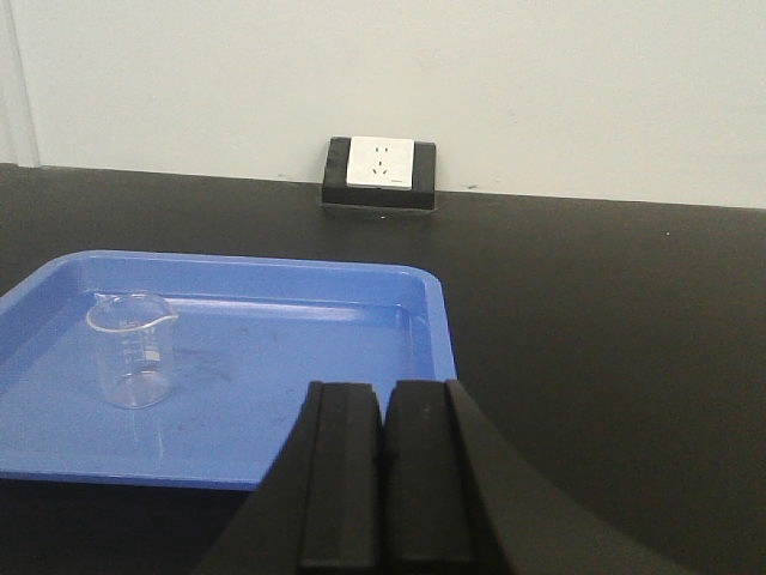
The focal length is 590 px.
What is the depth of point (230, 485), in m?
0.305
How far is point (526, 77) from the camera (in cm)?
78.9
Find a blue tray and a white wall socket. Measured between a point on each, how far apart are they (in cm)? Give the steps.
Blue tray: pixel (265, 326), depth ≈ 48.6 cm
White wall socket: pixel (381, 162), depth ≈ 79.4 cm
Gap across the image ≈ 21.1 cm
Depth gap = 79.4 - 48.6 = 30.8 cm
Straight-line distance = √(gap across the image² + depth gap²) = √(21.1² + 30.8²) = 37.3 cm
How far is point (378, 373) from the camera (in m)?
0.439
